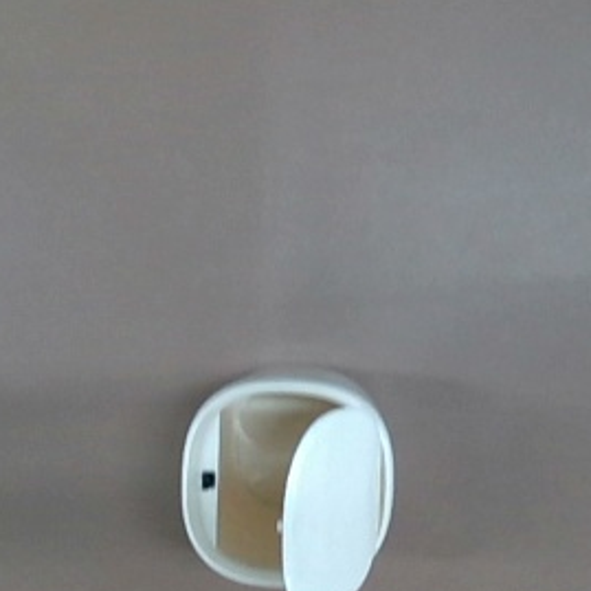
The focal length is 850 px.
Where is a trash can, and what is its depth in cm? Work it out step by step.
Position in the image: (299, 475)
Edge pixels: (183, 495), (392, 495)
Apparent size = 392 - 183 = 209 px
Actual size ≈ 13.0 cm
Distance = focal length · actual size / apparent size = 850 · 13.0 / 209 = 52.9 cm
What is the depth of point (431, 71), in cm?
64.3
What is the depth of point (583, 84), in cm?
64.0
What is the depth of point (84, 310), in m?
0.663
